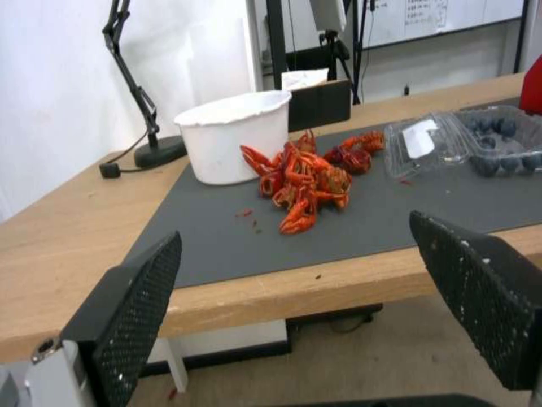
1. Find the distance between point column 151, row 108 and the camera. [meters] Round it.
0.72 m
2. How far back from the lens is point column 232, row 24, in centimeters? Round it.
77 cm
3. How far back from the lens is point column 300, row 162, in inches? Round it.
16 in
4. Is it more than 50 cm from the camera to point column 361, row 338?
yes
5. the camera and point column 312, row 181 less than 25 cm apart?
no
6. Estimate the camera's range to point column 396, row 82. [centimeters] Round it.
283 cm
